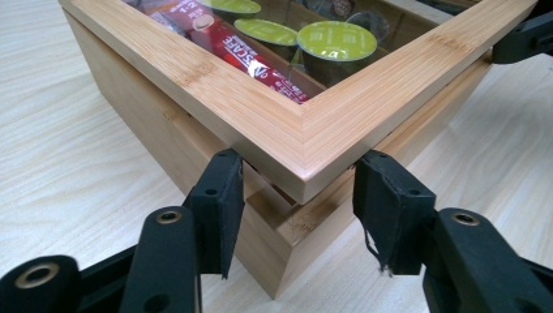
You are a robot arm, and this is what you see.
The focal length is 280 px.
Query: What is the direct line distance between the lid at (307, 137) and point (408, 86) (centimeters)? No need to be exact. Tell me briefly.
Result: 5 cm
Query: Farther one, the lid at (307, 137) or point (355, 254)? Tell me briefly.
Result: point (355, 254)
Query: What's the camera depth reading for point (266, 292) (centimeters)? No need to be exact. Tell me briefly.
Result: 16 cm from the camera.
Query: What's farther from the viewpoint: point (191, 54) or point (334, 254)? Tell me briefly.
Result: Point (334, 254), by depth.
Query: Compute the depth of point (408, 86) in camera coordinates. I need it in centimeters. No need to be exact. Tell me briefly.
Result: Maybe 10 cm.
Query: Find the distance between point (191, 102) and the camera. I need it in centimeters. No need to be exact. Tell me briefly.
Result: Depth: 10 cm.
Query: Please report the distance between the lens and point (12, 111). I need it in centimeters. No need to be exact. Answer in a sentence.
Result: The camera is 23 cm from point (12, 111).
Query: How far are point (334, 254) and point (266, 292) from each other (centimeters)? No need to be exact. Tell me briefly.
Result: Roughly 5 cm.
